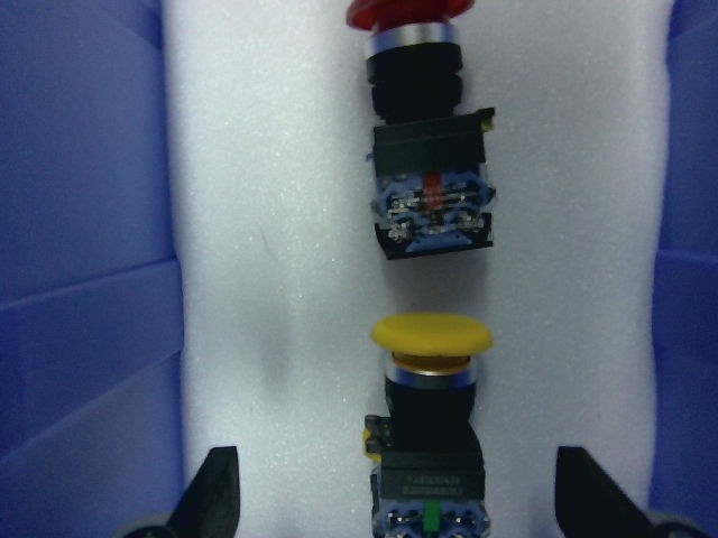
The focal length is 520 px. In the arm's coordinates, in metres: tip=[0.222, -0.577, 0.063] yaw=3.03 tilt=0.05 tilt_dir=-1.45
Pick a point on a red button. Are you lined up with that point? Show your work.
Red button: at (427, 158)
Spot straight below the gripper: (402, 455)
Offset right in the image ~ 0.009 m
Offset up in the image ~ 0.091 m
Image right, in the arm's axes = (cos(yaw), sin(yaw)) = (cos(3.03), sin(3.03)) = (-0.994, 0.111)
Image up, in the arm's axes = (-sin(yaw), cos(yaw)) = (-0.111, -0.994)
Move = offset right * image right + offset up * image up = 0.009 * (-0.994, 0.111) + 0.091 * (-0.111, -0.994) = (-0.019, -0.089) m
Target = tip + move = (0.222, -0.577) + (-0.019, -0.089) = (0.203, -0.666) m
Length of the move = sqrt((-0.019)**2 + (-0.089)**2) = 0.091 m
Lined up (within 0.02 m)? 0.091 >= 0.02, so no
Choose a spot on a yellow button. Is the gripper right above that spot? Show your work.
Yellow button: at (432, 419)
Spot straight below the gripper: (402, 455)
Offset right in the image ~ 0.010 m
Offset up in the image ~ 0.010 m
Image right, in the arm's axes = (cos(yaw), sin(yaw)) = (cos(3.03), sin(3.03)) = (-0.994, 0.111)
Image up, in the arm's axes = (-sin(yaw), cos(yaw)) = (-0.111, -0.994)
Move = offset right * image right + offset up * image up = 0.010 * (-0.994, 0.111) + 0.010 * (-0.111, -0.994) = (-0.011, -0.009) m
Target = tip + move = (0.222, -0.577) + (-0.011, -0.009) = (0.211, -0.586) m
Length of the move = sqrt((-0.011)**2 + (-0.009)**2) = 0.014 m
Lined up (within 0.02 m)? 0.014 < 0.02, so yes
